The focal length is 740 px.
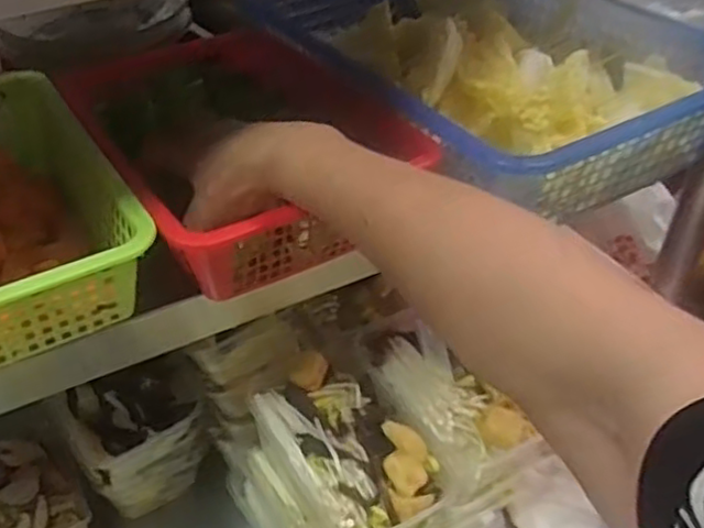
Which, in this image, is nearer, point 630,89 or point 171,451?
point 630,89

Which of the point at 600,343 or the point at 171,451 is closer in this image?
the point at 600,343

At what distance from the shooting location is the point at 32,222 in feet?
1.590

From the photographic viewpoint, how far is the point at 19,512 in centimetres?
65.5

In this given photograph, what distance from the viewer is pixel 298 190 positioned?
0.409 meters

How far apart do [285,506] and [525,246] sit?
384 mm

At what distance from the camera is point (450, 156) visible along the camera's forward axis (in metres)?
0.486

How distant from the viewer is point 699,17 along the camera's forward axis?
2.435 feet

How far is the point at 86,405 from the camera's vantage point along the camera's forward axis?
623mm

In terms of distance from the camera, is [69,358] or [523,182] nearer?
[523,182]

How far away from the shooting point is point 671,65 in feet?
2.057

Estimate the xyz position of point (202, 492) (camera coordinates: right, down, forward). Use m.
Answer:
(-0.156, 0.238, 0.760)

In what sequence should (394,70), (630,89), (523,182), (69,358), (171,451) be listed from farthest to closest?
(69,358) > (171,451) > (630,89) > (394,70) > (523,182)

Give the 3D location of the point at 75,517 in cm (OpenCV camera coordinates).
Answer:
(-26.0, 23.9, 67.3)

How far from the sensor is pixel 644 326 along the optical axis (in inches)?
11.76

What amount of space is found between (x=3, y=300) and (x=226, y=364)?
26.8 cm

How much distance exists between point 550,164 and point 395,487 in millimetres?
268

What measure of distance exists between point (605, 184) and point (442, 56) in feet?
0.475

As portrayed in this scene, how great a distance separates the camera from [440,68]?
525 mm

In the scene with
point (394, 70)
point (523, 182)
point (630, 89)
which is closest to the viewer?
point (523, 182)

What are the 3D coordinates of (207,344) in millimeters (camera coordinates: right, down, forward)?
(-125, 70, 627)

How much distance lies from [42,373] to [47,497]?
0.609 feet
